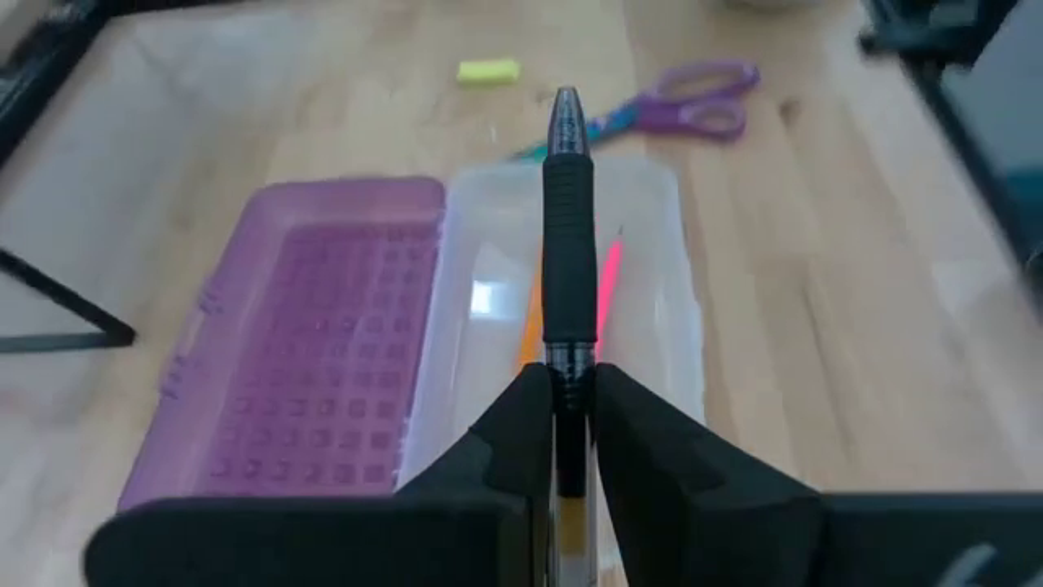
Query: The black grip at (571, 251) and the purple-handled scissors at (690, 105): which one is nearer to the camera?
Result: I'd say the black grip.
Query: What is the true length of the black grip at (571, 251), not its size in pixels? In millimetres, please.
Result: Around 37 mm, longest side.
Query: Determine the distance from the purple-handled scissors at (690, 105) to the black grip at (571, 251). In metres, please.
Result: 0.315 m
